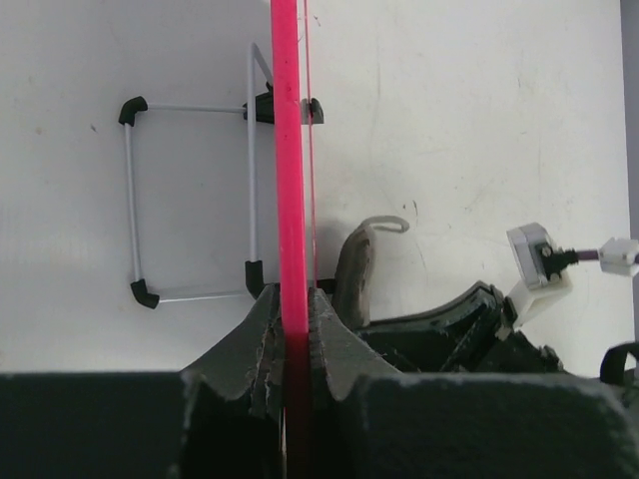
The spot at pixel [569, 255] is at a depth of 280 mm.
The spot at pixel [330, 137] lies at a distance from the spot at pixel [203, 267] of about 157 mm.
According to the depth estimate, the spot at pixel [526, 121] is 492 mm from the camera.
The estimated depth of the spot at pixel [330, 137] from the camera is 379 mm.
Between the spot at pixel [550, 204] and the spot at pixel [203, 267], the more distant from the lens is the spot at pixel [550, 204].
